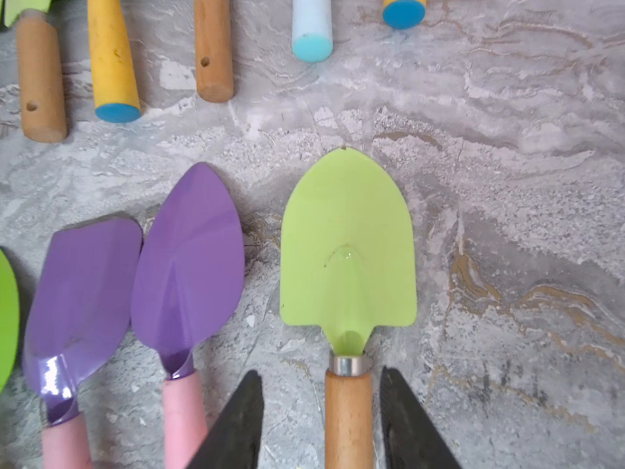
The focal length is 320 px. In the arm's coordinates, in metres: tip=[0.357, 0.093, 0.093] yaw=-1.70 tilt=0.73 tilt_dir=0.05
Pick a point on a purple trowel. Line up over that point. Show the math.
Purple trowel: at (188, 260)
Spot straight below the gripper: (346, 353)
Offset right in the image ≈ -0.085 m
Offset up in the image ≈ 0.042 m
Image right, in the arm's axes = (cos(yaw), sin(yaw)) = (cos(-1.70), sin(-1.70)) = (-0.129, -0.992)
Image up, in the arm's axes = (-sin(yaw), cos(yaw)) = (0.992, -0.129)
Move = offset right × image right + offset up × image up = -0.085 × (-0.129, -0.992) + 0.042 × (0.992, -0.129) = (0.053, 0.079) m
New position = tip + move = (0.357, 0.093) + (0.053, 0.079) = (0.410, 0.172) m
Distance to move = √(0.053² + 0.079²) = 0.095 m
Lined up before moving (within 0.02 m)? 0.095 ≥ 0.02, so no
